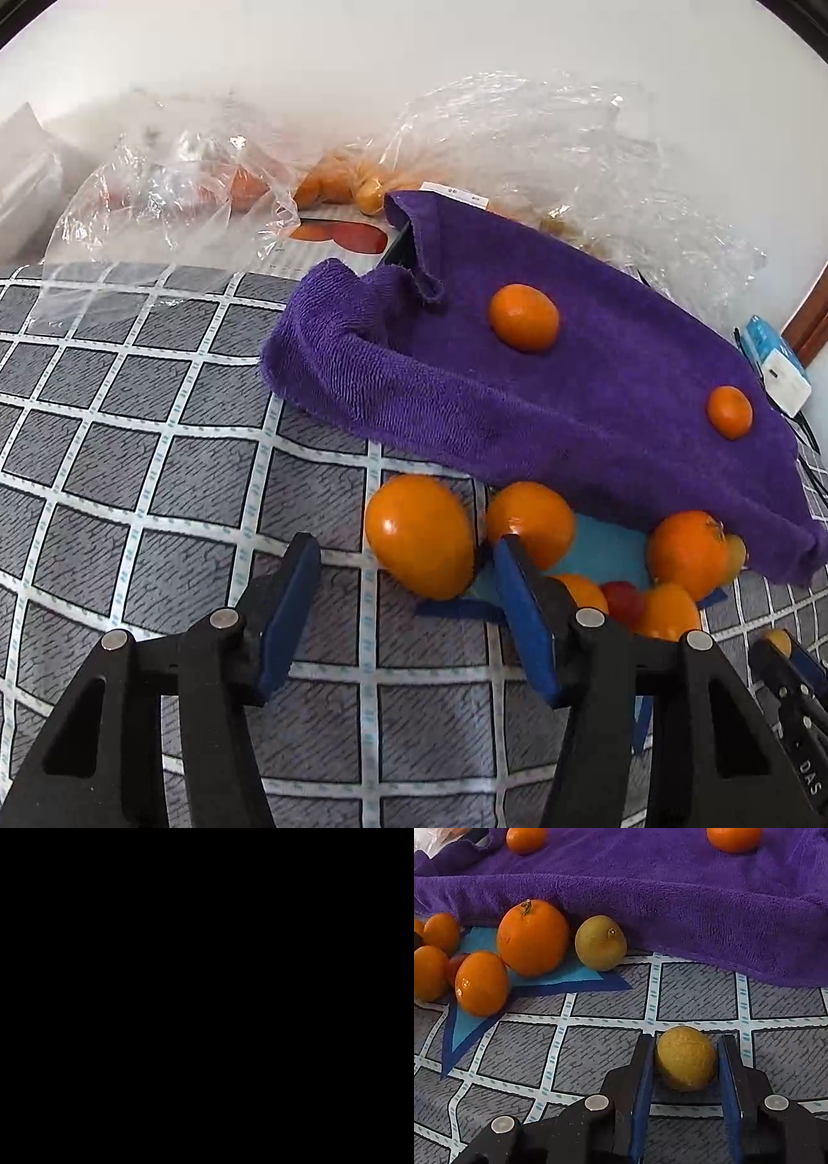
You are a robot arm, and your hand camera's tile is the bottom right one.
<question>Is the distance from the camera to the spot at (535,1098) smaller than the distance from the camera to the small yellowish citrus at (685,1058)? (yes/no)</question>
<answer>no</answer>
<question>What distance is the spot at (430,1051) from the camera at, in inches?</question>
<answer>6.0 inches</answer>
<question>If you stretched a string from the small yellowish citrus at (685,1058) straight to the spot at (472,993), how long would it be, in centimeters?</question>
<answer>10.9 centimeters</answer>
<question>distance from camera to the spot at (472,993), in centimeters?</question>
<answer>14.7 centimeters</answer>
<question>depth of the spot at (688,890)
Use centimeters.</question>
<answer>13.3 centimeters</answer>
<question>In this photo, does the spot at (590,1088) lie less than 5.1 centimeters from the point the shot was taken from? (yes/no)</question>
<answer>no</answer>
